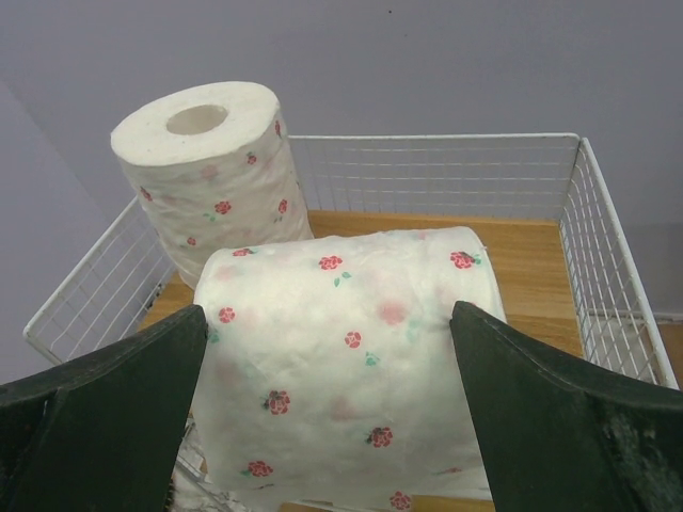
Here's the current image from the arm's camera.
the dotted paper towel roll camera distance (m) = 0.227
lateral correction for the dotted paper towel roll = left
